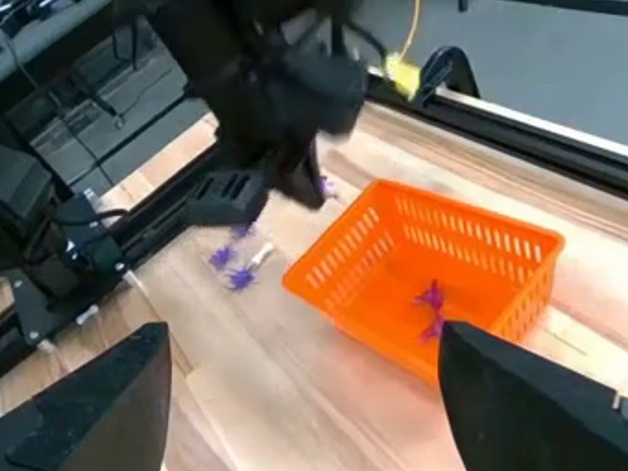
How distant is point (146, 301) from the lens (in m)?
0.563

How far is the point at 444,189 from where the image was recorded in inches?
19.89

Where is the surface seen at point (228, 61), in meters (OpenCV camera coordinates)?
(-0.055, -0.110, 0.376)

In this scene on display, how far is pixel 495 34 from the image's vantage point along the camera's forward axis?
216.8 centimetres

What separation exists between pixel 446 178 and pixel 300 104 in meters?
0.173

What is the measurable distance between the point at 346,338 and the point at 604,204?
0.661ft

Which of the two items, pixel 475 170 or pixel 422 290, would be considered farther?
pixel 475 170

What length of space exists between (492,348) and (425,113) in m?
0.501

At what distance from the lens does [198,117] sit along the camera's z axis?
8.788 feet

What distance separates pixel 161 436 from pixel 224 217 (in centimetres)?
30.3

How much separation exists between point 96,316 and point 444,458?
1.226 ft

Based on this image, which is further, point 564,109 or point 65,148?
point 65,148

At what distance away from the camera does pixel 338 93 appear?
1.260ft

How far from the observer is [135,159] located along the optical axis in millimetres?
2642

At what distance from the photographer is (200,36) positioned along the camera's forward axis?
14.28 inches

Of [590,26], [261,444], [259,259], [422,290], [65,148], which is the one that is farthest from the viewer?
[65,148]

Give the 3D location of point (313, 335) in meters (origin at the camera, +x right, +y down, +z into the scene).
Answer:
(-0.002, 0.075, 0.454)

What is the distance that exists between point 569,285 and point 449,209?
0.292 feet

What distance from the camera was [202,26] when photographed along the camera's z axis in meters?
0.360

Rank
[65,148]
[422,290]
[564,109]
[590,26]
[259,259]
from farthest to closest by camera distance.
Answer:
1. [65,148]
2. [590,26]
3. [564,109]
4. [259,259]
5. [422,290]

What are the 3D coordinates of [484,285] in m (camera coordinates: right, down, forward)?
(0.115, 0.034, 0.420)

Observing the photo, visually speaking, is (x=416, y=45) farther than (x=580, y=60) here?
Yes

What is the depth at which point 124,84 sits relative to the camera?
132.23 inches
